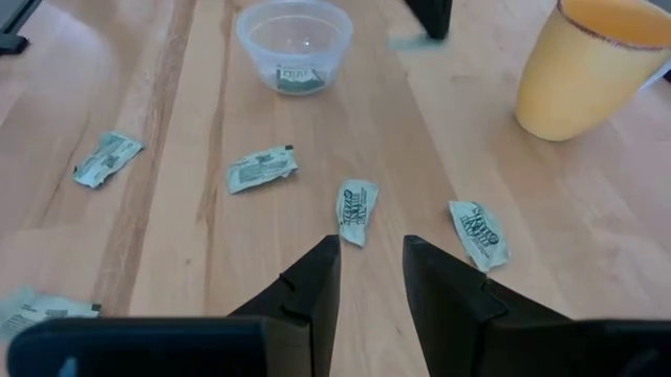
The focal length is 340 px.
What distance is the green-white paper packet at (476, 224) from the robot's fingertips?
A) 17.0 cm
B) 8.5 cm
Answer:
A)
Test item: indicate whether the orange cup at (602, 48) is located left or right of the gripper.
A) right
B) left
Answer:
A)
Is the small packet at (266, 165) positioned to the left or right of the gripper in this frame?
A) right
B) left
Answer:
B)
